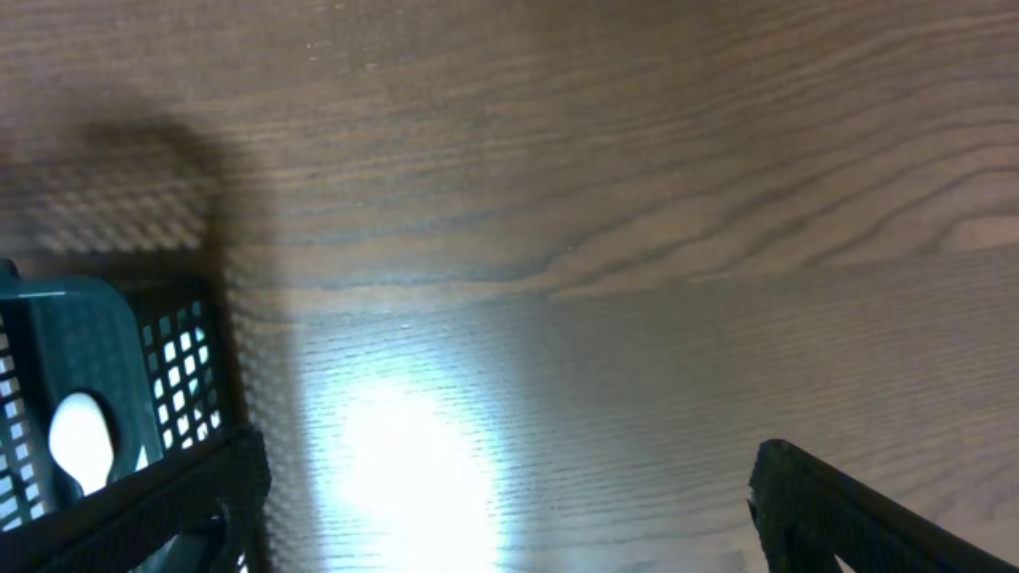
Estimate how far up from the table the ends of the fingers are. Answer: The tips are 0.198 metres up.
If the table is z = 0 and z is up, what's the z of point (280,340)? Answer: It's 0.000 metres up.
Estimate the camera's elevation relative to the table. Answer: It's 0.284 metres up.
